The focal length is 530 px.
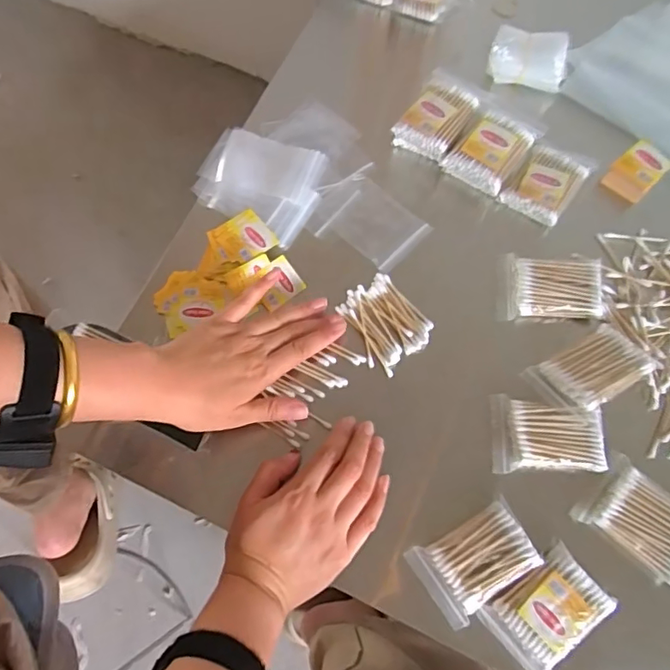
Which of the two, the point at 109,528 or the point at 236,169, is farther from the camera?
the point at 109,528

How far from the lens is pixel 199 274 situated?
502 mm

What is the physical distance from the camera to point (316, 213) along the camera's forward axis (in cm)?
52.5

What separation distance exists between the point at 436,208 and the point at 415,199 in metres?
0.02

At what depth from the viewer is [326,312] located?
1.620 ft

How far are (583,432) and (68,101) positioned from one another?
3.831 ft

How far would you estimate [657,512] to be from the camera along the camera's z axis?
0.42 m

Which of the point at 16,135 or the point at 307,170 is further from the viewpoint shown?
the point at 16,135

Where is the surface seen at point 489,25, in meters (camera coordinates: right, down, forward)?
(0.177, -0.355, 0.610)

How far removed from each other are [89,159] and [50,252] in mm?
214

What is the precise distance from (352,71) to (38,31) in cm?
88.0

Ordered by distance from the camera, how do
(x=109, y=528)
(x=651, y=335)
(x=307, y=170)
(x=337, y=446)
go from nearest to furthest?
1. (x=337, y=446)
2. (x=651, y=335)
3. (x=307, y=170)
4. (x=109, y=528)

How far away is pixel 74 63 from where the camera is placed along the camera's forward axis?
3.640ft

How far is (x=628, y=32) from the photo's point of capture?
0.56 m

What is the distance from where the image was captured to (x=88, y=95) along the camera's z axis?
110.3 centimetres

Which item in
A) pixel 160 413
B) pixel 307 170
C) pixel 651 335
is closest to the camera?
pixel 160 413

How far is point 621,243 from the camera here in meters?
0.51

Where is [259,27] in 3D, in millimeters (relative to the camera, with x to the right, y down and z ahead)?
(-158, -638, 1087)

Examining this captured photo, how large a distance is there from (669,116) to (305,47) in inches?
15.47

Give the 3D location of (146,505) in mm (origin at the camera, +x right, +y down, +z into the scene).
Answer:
(-310, 281, 860)

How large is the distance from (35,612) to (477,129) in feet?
1.90

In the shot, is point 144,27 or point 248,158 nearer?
point 248,158

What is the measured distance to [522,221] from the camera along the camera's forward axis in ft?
1.71
